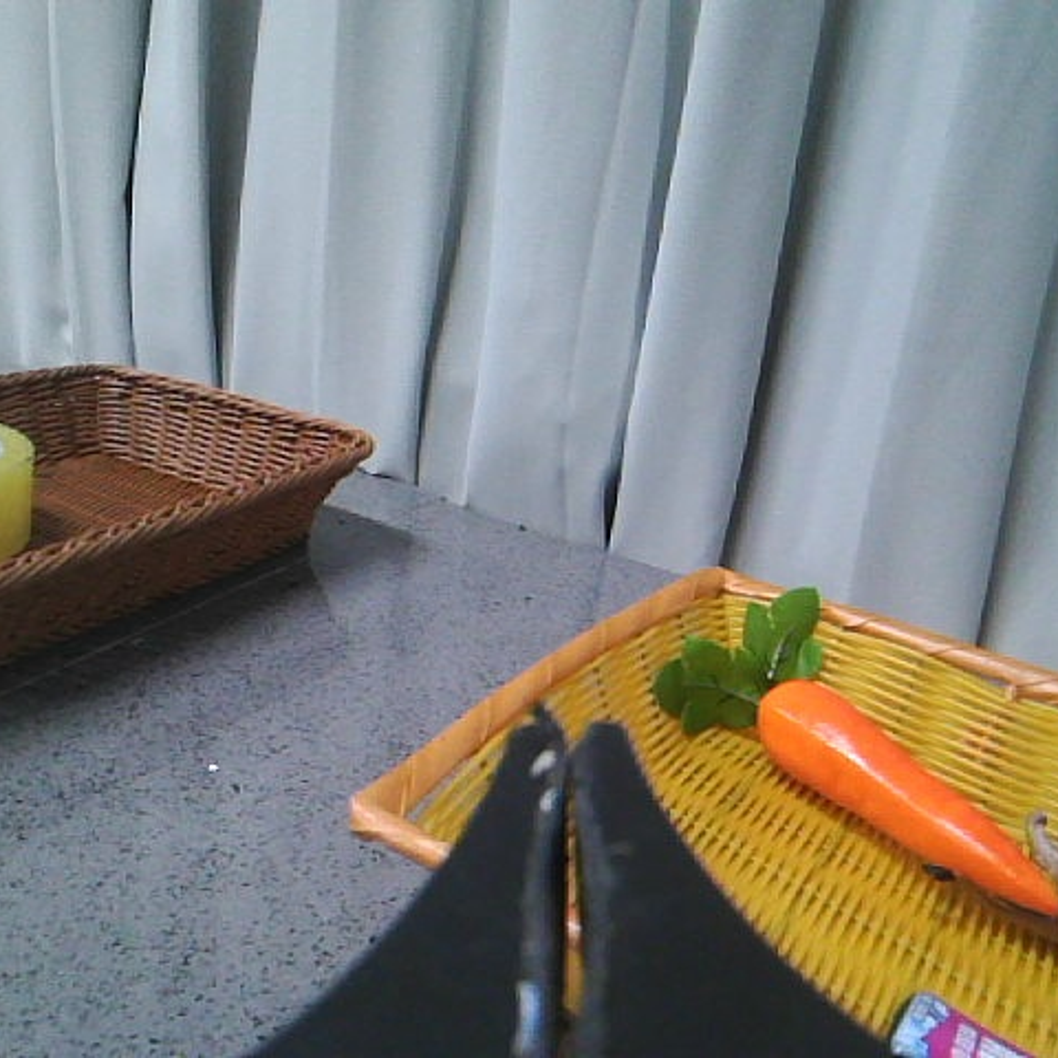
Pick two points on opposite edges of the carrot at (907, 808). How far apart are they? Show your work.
True span ≈ 3.0 cm
Edge pixels: (889, 836), (931, 774)
Span in pixels = √((931 − 889)² + (836 − 774)²) = 75 px
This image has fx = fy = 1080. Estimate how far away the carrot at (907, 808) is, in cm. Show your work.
Depth = focal length × true span / span in pixels = 1080 × 3.0 / 75 = 43.2 cm
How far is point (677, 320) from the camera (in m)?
0.679
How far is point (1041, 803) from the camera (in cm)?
46.7
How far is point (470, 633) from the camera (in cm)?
59.0
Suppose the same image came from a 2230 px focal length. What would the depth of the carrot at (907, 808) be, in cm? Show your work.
Depth = focal length × true span / span in pixels = 2230 × 3.0 / 75 = 89.2 cm
